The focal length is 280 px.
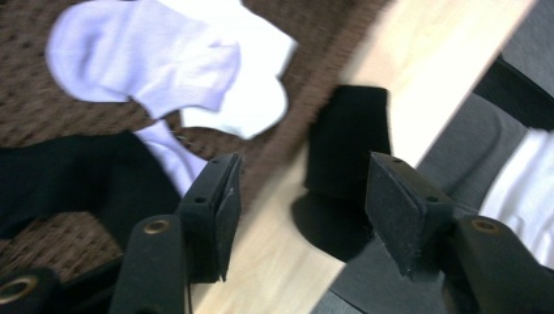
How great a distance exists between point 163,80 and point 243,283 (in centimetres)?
20.3

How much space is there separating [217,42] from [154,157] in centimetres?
10.9

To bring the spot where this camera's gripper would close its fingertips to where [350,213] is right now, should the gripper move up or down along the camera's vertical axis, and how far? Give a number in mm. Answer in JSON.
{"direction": "down", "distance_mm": 46}

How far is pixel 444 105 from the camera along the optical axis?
0.287 m

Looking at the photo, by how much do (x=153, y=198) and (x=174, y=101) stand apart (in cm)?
8.3

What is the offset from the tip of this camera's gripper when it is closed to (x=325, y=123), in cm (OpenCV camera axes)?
(3.3, -3.7, 13.6)

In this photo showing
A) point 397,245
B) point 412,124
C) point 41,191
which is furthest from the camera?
point 412,124

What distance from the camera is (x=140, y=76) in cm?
23.6

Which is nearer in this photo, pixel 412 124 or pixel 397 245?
pixel 397 245

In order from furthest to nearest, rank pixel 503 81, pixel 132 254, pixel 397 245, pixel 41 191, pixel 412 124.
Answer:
pixel 503 81 → pixel 412 124 → pixel 41 191 → pixel 397 245 → pixel 132 254

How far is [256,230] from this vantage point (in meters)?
0.277

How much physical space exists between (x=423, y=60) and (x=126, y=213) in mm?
311

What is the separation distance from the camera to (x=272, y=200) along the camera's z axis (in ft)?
0.905

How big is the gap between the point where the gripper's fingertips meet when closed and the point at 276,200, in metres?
0.167

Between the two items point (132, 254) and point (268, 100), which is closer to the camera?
point (132, 254)

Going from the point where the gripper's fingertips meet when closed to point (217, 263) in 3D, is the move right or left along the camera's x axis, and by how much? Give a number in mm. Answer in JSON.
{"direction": "left", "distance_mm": 25}

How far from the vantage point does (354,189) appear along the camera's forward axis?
228mm

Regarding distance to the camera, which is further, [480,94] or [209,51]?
[480,94]

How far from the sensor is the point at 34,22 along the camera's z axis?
0.760 ft

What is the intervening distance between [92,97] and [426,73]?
31.2 cm

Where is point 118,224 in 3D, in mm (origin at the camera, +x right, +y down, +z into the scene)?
(-135, 57, 239)

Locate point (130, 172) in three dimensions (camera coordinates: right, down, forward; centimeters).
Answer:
(-12.0, 1.2, 23.0)

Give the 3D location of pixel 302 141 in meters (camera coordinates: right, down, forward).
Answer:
(0.024, -0.015, 0.274)

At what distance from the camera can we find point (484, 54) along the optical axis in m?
0.286

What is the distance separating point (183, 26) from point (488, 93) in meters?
0.509

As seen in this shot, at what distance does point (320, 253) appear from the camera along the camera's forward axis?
0.947ft

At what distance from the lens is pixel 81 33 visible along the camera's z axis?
0.229 m
